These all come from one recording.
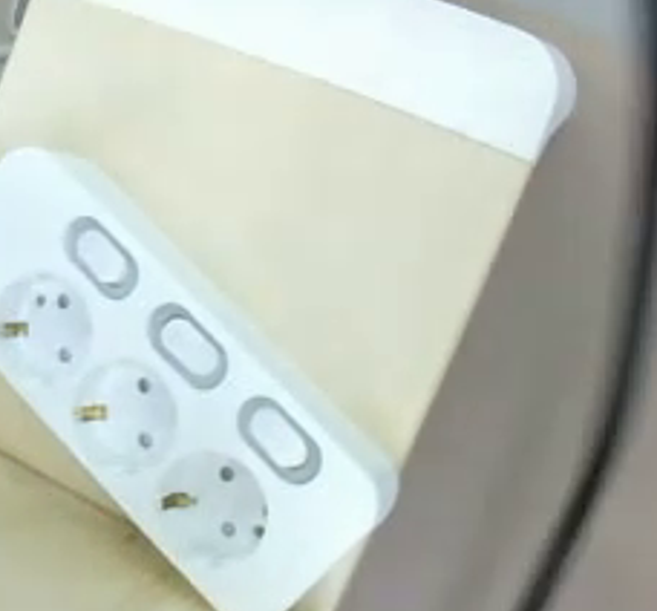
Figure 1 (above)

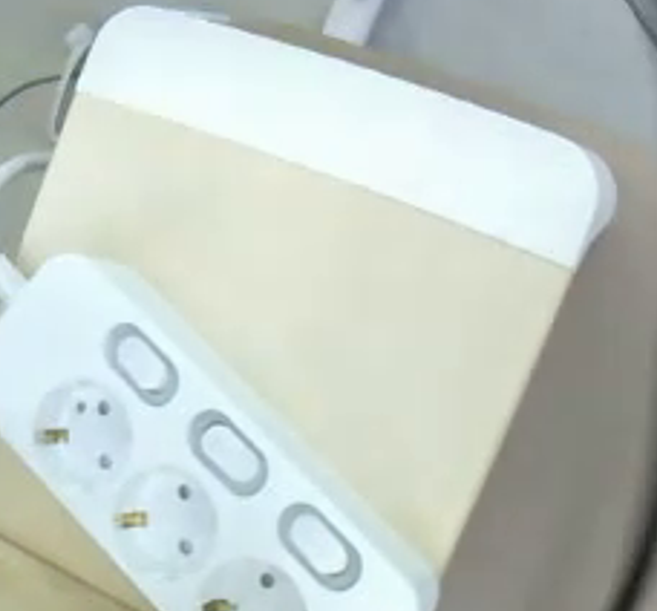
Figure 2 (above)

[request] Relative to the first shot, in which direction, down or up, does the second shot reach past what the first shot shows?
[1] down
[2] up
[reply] [2] up
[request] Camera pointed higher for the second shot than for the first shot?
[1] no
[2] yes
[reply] [2] yes
